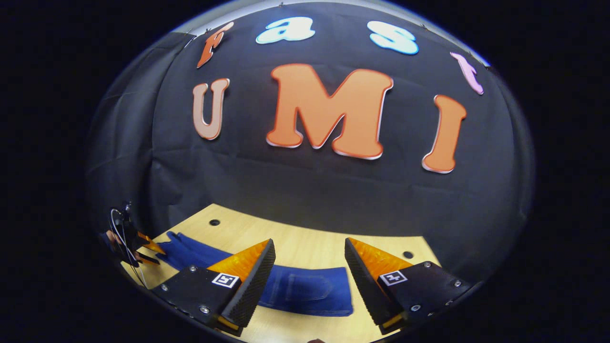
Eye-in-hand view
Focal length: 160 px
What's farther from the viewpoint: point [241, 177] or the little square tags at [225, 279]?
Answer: Point [241, 177] is further away.
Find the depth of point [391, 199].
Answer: Looks like 51.2 centimeters.
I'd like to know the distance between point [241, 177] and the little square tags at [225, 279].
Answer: Somewhere around 61.9 centimeters.
